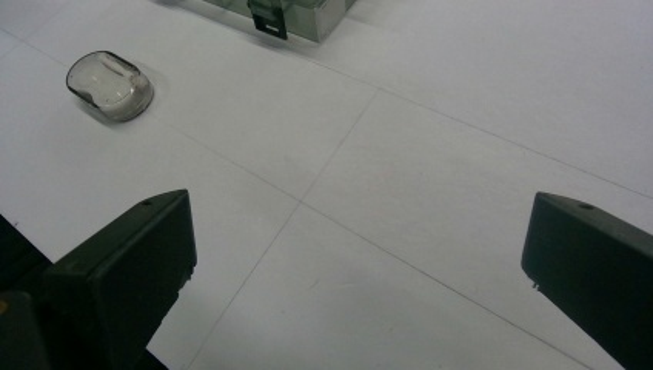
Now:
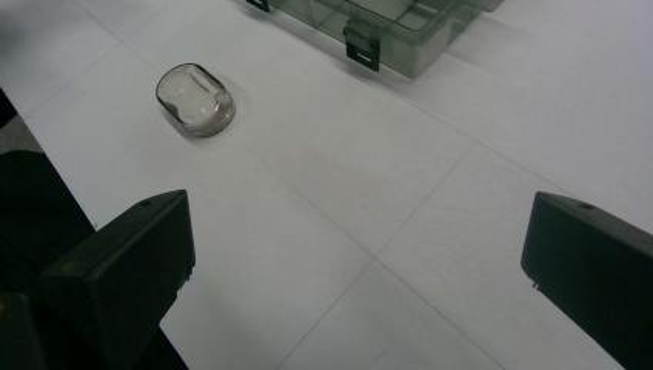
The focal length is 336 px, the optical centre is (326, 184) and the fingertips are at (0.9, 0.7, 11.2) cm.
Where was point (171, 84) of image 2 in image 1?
[82, 72]
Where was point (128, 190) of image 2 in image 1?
[49, 184]
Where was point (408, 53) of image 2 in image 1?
[308, 16]
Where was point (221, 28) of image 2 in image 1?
[129, 17]
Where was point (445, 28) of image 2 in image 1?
out of view
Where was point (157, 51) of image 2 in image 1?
[63, 45]
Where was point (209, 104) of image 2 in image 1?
[124, 87]
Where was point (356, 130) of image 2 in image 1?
[273, 94]
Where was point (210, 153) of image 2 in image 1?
[133, 136]
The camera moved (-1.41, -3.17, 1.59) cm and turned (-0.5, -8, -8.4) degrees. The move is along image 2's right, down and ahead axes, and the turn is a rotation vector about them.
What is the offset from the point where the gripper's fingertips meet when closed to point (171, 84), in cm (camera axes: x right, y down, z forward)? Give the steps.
In image 1: (82, 72)
Lens distortion: small
With the camera's turn undone = (82, 72) rotated by (0.5, 8, 8.4) degrees = (164, 49)
Shift in y = 49 - 84 = -35 px
Pixels from centre = 49 - 184 = -135 px
Depth = (focal length * move down - pixels from centre * move ahead) / shift = (336 * (-3.17) - (-135) * 1.59) / (-35) = (-1065.12 - (-214.65)) / (-35) = -850.47 / (-35) = 24.3 cm
Right of the camera = (x - centre x) * depth / focal length = (171 - 326) * 24.3 / 336 = -11.2 cm
Down from the camera = (y - centre y) * depth / focal length = (84 - 184) * 24.3 / 336 = -7.2 cm
From the fingertips = (right, down, depth) - fingertips = (-11.2, -7.2, 24.3) - (0.9, 0.7, 11.2) = (-12.1, -7.9, 13.1) cm
If I closed now, would that point be between the fingertips? no
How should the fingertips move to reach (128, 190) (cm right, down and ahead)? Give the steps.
In image 1: (49, 184)
Lens distortion: small
With the camera's turn undone = (49, 184) rotated by (0.5, 8, 8.4) degrees = (123, 148)
Shift in y = 148 - 190 = -42 px
Pixels from centre = 148 - 184 = -36 px
Depth = (focal length * move down - pixels from centre * move ahead) / shift = (336 * (-3.17) - (-36) * 1.59) / (-42) = (-1065.12 - (-57.24)) / (-42) = -1007.88 / (-42) = 24.0 cm
Right of the camera = (x - centre x) * depth / focal length = (128 - 326) * 24.0 / 336 = -14.1 cm
Down from the camera = (y - centre y) * depth / focal length = (190 - 184) * 24.0 / 336 = 0.4 cm
From the fingertips = (right, down, depth) - fingertips = (-14.1, 0.4, 24.0) - (0.9, 0.7, 11.2) = (-15.0, -0.3, 12.8) cm
If I closed now, would that point be between the fingertips? no
